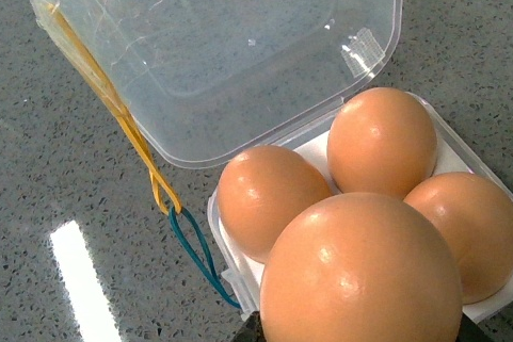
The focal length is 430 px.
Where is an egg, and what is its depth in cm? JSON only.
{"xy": [361, 295], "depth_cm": 7.4}
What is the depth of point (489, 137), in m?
0.20
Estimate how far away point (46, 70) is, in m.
0.29
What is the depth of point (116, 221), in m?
0.22
